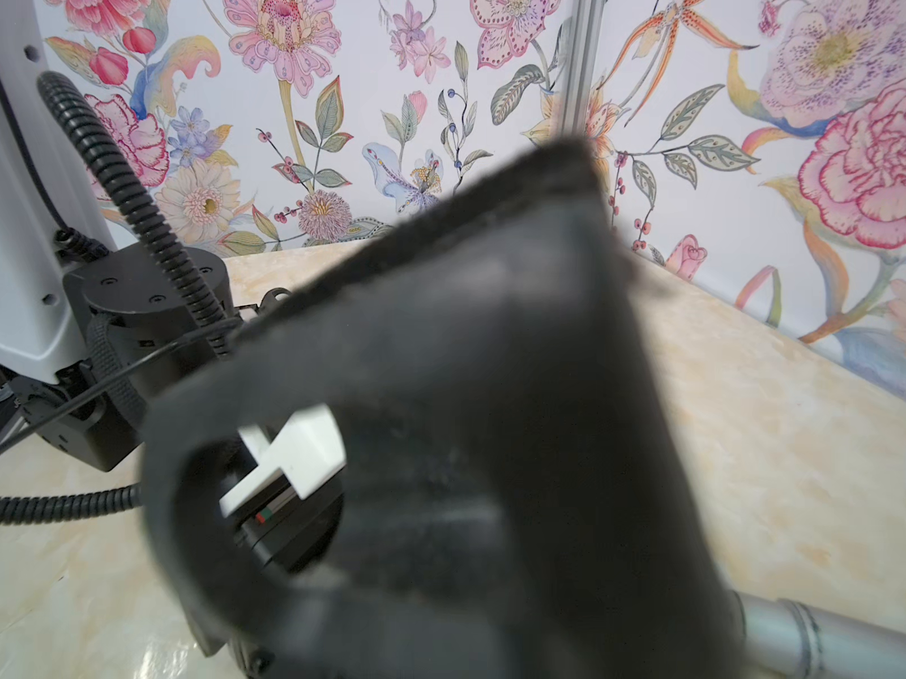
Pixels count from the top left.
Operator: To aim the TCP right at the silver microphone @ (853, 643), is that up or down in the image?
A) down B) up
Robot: A
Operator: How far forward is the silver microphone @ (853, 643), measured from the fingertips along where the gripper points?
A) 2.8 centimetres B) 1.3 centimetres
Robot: A
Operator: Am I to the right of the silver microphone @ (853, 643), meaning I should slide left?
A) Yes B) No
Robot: B
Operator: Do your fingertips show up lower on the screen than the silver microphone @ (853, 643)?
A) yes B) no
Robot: B
